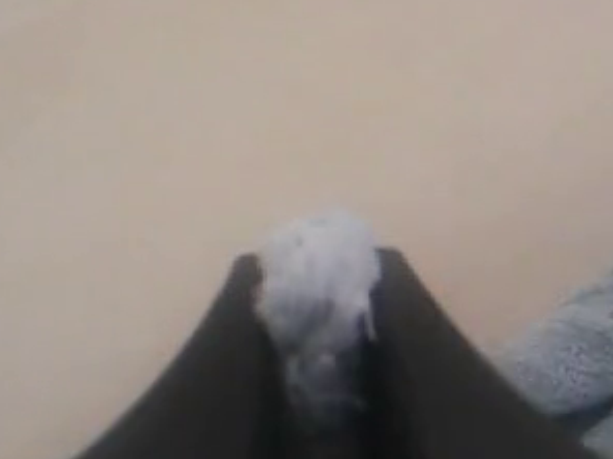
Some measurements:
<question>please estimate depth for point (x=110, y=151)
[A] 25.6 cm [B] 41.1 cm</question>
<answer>[B] 41.1 cm</answer>
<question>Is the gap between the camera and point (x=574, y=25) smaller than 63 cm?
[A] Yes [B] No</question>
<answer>[A] Yes</answer>
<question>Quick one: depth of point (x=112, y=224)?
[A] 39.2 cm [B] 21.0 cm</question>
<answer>[A] 39.2 cm</answer>
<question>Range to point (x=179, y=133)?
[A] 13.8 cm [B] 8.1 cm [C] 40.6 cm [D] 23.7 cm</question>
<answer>[C] 40.6 cm</answer>
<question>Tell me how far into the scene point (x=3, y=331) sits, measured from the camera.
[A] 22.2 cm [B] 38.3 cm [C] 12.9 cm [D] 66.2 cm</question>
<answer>[B] 38.3 cm</answer>
